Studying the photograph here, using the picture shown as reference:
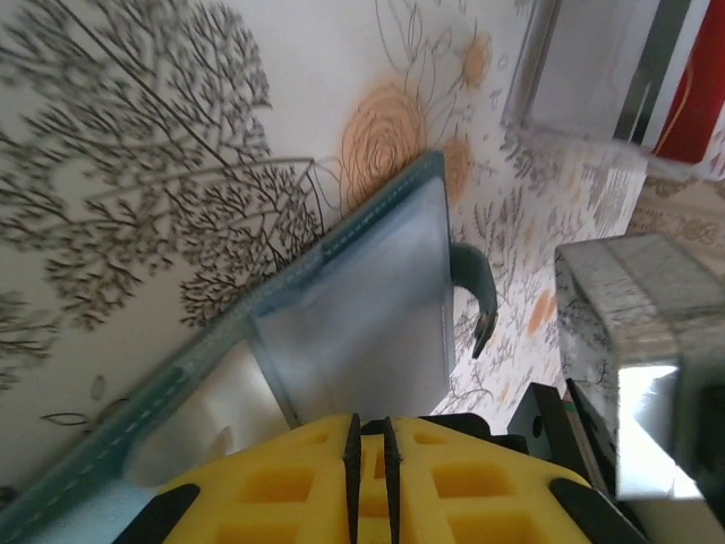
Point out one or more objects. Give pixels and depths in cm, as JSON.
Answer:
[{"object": "table", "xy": [137, 92], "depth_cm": 7.0}, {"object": "red card", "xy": [693, 95], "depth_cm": 19.1}, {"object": "tray", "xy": [589, 68], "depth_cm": 17.3}, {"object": "card holder", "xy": [363, 307], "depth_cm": 13.5}]

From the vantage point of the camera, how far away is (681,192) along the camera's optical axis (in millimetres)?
627

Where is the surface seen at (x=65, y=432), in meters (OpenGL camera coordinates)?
(-0.054, -0.029, -0.079)

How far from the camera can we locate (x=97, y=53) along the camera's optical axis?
6.4 centimetres

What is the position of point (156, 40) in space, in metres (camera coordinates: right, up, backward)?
(-0.034, 0.037, -0.070)

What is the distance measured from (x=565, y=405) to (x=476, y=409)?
161 millimetres

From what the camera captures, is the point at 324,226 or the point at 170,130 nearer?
the point at 170,130

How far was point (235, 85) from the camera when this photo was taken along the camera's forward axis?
0.273 ft

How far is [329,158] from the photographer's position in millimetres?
109

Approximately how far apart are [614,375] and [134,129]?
9.0cm

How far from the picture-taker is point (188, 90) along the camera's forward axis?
0.077 meters

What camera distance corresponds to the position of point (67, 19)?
6.0 cm

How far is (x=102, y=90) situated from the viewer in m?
0.066

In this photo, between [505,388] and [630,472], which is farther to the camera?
[505,388]

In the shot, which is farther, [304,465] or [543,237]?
[543,237]

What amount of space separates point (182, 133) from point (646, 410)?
93 millimetres

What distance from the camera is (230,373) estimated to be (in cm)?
10.4

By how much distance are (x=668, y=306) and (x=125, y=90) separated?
9.6 centimetres
